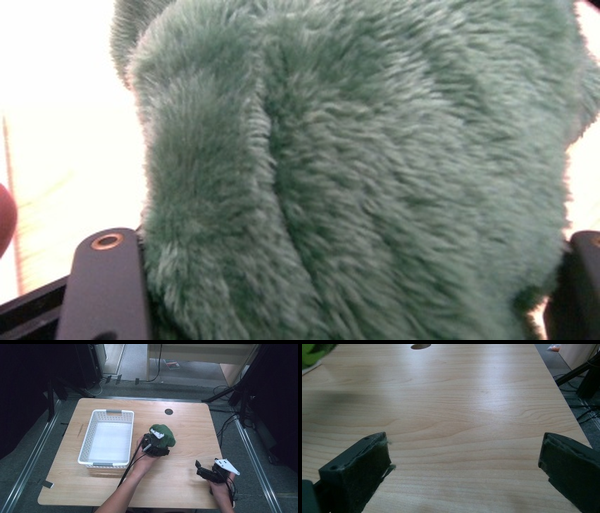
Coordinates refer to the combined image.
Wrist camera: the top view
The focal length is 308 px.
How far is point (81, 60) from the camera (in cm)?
21.1
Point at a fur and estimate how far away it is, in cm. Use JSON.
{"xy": [354, 177], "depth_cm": 5.5}
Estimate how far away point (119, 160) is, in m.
0.178
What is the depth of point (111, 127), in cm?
18.7
